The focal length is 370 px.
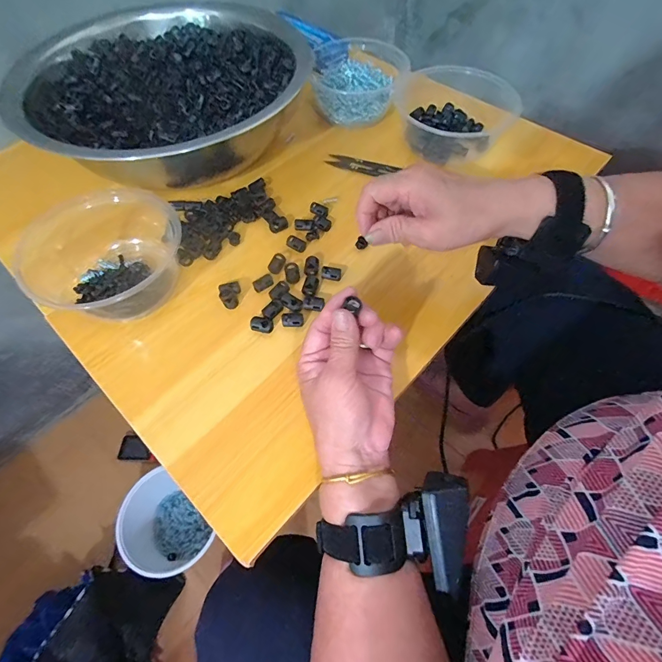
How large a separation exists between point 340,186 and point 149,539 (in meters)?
0.63

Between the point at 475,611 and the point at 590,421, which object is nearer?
the point at 475,611

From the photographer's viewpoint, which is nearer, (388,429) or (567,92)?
(388,429)

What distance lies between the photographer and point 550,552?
0.21 m

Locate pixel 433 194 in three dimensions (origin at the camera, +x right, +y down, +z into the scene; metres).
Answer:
(0.073, -0.096, 0.264)

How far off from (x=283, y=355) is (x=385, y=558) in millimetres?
176

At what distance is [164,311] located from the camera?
0.36 metres

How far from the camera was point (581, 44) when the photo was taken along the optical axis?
0.68 meters

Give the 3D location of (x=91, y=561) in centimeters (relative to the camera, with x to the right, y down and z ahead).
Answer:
(-46.4, 44.6, 72.3)

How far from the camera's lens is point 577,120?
81.9 centimetres

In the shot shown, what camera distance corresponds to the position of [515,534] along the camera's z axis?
26.9 centimetres

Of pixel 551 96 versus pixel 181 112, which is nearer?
pixel 181 112

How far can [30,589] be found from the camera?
2.301ft

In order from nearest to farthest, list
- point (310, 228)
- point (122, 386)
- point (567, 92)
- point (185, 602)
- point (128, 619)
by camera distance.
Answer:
point (122, 386)
point (310, 228)
point (128, 619)
point (185, 602)
point (567, 92)

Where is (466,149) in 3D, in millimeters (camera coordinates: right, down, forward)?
(170, -228, 469)

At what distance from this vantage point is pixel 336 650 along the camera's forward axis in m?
0.22

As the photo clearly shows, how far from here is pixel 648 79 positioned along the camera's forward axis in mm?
670

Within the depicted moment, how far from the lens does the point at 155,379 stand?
0.32 m

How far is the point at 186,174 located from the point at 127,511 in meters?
0.56

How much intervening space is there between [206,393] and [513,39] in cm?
93.2

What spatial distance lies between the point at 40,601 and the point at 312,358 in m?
0.71

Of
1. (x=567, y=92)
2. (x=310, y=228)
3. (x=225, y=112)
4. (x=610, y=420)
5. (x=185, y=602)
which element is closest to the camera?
(x=610, y=420)

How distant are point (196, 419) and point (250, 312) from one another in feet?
0.36
